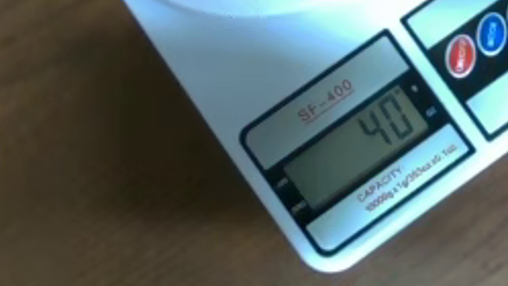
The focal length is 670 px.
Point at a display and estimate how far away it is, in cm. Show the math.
Location: (384, 127)
Endpoints: (299, 188), (413, 106)
Span in pixels = √((413 - 299)² + (188 - 106)²) = 140 px
Actual span ≈ 5.1 cm
Distance from the camera = focal length × actual span / span in pixels = 670 × 5.1 / 140 = 24.4 cm
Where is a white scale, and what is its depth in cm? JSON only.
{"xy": [380, 45], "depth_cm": 24.3}
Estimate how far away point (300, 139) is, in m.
0.24
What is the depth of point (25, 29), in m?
0.28
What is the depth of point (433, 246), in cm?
24.9
